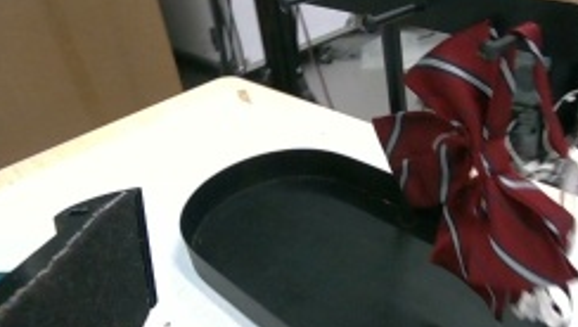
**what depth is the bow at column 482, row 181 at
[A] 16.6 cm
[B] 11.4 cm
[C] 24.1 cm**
[C]

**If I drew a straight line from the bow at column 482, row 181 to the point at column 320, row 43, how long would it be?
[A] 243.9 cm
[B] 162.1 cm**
[A]

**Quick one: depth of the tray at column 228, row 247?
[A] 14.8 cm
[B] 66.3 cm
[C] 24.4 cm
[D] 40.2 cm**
[D]

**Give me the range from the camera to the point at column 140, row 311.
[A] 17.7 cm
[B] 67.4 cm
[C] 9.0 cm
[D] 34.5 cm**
[C]

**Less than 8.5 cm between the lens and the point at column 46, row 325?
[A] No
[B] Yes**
[B]

